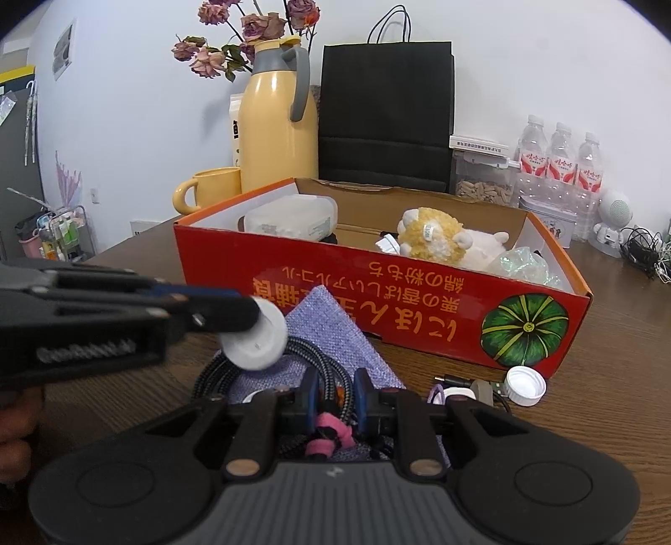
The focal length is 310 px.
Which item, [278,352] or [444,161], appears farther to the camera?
[444,161]

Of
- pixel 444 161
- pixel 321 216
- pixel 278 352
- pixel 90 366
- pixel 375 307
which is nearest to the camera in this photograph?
pixel 90 366

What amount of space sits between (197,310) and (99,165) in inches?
61.95

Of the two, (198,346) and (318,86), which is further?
(318,86)

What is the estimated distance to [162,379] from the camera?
185 millimetres

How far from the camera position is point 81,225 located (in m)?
1.25

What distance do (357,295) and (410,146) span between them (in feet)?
1.34

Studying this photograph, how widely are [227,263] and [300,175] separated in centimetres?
30.3

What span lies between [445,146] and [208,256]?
0.43m

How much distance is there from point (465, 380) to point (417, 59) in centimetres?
52.3

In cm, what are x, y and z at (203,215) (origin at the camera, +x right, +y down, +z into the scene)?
(-12.8, -8.4, 27.5)

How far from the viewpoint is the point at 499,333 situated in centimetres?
18.0

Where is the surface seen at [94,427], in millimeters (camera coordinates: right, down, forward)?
(-154, 80, 142)

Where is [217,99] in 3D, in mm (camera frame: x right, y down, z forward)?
(-336, -575, 701)

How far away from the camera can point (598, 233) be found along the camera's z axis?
45.5 cm

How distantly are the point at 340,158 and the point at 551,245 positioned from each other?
43.8 centimetres

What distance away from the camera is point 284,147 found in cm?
44.8

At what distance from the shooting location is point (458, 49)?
435mm

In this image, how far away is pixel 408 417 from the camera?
78 mm

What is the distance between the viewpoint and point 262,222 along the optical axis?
27.3 cm

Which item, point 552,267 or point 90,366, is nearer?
point 90,366

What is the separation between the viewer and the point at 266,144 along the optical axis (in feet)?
1.46

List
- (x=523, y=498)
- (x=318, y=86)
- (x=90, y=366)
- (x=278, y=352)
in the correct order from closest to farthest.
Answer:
(x=523, y=498) < (x=90, y=366) < (x=278, y=352) < (x=318, y=86)
